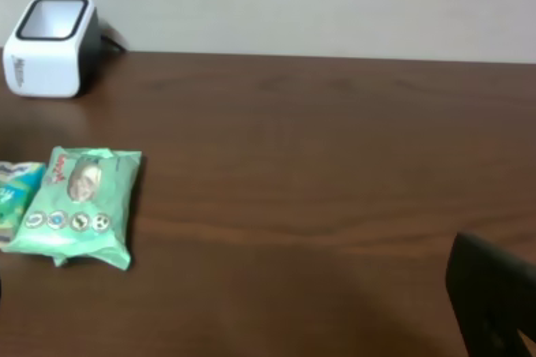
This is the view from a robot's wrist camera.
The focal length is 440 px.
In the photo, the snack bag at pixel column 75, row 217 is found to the left of the gripper.
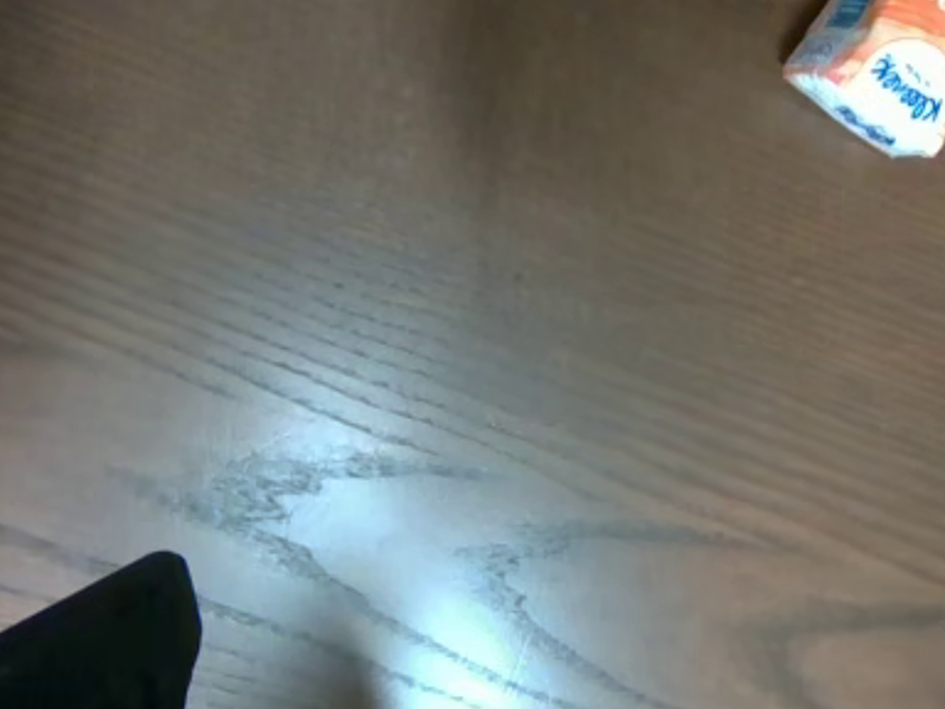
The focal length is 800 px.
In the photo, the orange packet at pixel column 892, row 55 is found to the right of the gripper.
